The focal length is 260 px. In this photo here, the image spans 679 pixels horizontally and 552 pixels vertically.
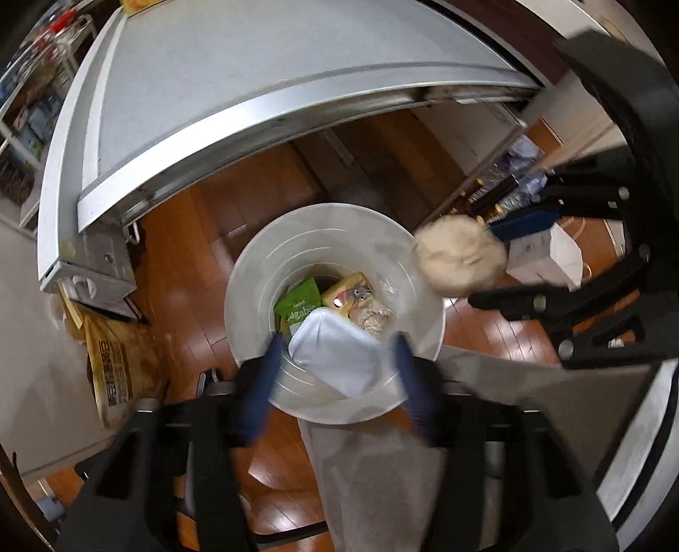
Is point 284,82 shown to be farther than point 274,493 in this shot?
No

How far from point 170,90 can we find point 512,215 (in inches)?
8.45

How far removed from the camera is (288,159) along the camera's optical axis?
89.2 cm

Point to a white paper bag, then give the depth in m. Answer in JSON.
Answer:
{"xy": [548, 259], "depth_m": 0.715}

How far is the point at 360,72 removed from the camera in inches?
3.93

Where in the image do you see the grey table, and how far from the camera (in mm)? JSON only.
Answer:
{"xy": [255, 64], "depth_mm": 102}

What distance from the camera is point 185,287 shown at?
74.4cm

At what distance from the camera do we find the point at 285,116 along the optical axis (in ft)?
0.30

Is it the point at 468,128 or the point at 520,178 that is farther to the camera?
the point at 520,178

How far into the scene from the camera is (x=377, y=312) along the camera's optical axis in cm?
44.2

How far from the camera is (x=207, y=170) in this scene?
0.10 meters

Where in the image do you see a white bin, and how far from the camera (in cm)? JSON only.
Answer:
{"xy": [255, 272], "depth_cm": 33.8}

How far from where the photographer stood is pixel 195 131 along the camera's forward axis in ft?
0.26

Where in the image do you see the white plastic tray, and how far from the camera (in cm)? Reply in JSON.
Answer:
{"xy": [335, 357], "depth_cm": 12.2}

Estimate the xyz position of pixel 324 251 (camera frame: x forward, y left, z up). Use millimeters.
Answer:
(434, 20, 44)

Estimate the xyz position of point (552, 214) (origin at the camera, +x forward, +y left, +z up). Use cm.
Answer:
(10.8, -12.3, 3.6)

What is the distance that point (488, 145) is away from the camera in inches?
9.67

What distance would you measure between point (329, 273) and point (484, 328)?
28.11 inches

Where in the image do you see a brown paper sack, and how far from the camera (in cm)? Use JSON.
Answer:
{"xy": [123, 361], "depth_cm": 45.7}

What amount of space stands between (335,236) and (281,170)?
2.027 feet

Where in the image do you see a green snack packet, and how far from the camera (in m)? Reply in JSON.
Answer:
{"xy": [299, 308], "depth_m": 0.446}

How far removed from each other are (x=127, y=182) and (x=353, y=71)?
122mm

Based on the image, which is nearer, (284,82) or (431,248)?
(284,82)
